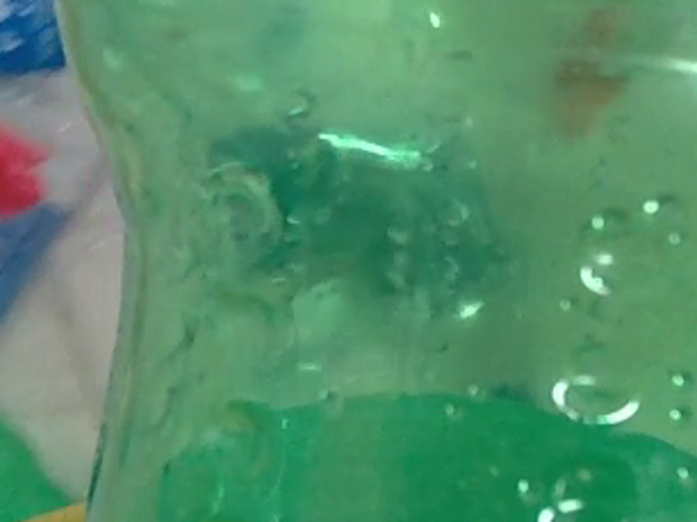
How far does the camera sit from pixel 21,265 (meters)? 0.340 m
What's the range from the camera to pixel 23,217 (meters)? 0.339 m
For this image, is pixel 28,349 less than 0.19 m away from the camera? no
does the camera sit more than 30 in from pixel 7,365 no
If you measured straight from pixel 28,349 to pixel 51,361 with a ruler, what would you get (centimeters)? 1.0 cm
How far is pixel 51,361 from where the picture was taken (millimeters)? 374 mm
